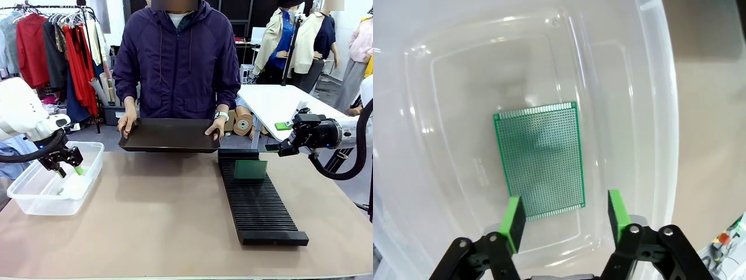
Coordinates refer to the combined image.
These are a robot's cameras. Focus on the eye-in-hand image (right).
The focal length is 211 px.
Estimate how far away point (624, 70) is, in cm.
21.4
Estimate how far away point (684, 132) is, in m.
0.259
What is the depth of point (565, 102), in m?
0.205
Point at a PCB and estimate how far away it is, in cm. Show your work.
Pixel: (540, 159)
Edge pixels: (503, 168), (581, 155)
Apparent span = √((581 − 503)² + (168 − 155)²) = 79 px
True span ≈ 8.1 cm
Depth = focal length × true span ÷ apparent span = 211 × 8.1 ÷ 79 = 21.6 cm
